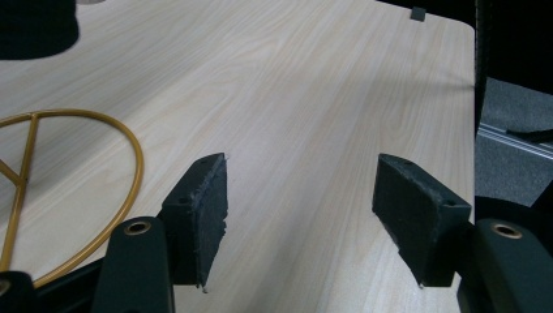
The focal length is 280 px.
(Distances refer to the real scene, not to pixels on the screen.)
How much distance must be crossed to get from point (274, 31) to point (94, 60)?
214 millimetres

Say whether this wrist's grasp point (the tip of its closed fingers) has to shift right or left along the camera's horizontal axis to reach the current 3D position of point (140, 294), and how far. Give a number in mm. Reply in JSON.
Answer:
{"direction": "left", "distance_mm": 33}

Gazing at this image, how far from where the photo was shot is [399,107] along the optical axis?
287mm

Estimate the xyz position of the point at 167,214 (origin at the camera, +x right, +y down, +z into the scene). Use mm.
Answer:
(-27, 14, 70)

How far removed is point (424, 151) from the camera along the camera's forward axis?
0.25 metres

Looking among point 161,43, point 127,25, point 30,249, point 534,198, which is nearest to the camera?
point 30,249

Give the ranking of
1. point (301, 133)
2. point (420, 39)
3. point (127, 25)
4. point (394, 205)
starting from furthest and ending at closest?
point (420, 39), point (127, 25), point (301, 133), point (394, 205)

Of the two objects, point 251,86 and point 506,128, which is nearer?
point 251,86

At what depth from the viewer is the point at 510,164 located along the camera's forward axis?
1187 millimetres

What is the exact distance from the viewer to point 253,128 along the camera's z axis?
25.3 centimetres

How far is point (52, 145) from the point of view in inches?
8.84

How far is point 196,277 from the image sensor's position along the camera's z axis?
0.07 m

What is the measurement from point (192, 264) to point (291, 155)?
6.63 inches

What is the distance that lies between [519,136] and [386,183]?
1.62 m

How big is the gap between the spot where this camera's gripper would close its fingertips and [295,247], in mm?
88

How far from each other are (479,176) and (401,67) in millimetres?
1057

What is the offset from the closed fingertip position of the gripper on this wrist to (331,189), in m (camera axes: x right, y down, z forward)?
(0.032, 0.018, 0.103)

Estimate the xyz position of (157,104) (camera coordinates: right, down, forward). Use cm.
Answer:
(-11.2, -4.8, 26.4)

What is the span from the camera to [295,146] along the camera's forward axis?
243 mm

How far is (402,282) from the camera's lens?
0.573ft

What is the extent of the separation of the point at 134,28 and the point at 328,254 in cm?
35.3

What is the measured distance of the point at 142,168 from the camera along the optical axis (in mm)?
214

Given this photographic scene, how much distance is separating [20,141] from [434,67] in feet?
1.40

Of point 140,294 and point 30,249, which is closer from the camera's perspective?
point 140,294

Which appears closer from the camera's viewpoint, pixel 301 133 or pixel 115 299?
pixel 115 299

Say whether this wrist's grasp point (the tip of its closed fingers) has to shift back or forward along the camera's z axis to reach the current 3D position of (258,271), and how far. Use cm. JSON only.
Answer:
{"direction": "forward", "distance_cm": 5.9}

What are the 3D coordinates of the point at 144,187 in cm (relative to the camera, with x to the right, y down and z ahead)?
(-9.7, 2.2, 20.6)
